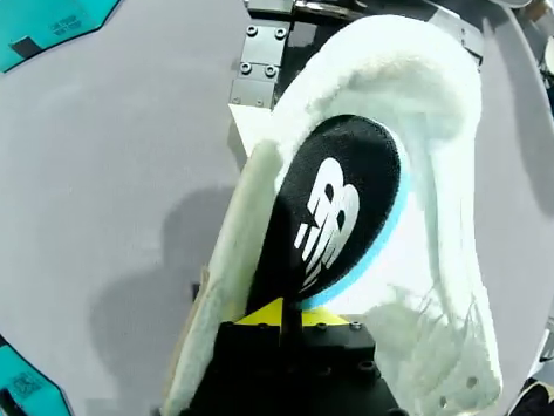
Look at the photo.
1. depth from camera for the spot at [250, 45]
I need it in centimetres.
Approx. 10.4 cm
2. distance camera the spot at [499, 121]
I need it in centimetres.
Approx. 16.6 cm
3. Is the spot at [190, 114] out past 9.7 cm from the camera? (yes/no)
Yes
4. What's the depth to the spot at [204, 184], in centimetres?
Approx. 15.7 cm
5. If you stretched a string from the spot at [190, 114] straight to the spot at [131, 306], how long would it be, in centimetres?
Approx. 14.5 cm
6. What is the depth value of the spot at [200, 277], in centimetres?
Approx. 15.3 cm
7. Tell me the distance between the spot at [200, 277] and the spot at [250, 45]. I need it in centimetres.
Approx. 13.9 cm
